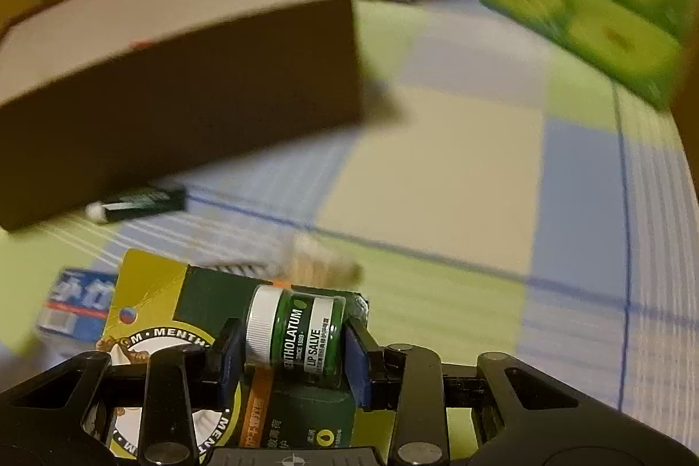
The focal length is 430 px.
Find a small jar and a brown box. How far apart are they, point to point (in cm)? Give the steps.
Small jar: at (292, 330), depth ≈ 13.2 cm
Brown box: at (215, 51), depth ≈ 26.6 cm
Offset in the image plane ≈ 15.6 cm
Depth offset = 26.6 − 13.2 = 13.4 cm
Total distance = √(offset in the image plane² + depth offset²) = √(15.6² + 13.4²) = 20.6 cm
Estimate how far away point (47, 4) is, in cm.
39.8
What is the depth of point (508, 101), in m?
0.338
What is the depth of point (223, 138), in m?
0.326
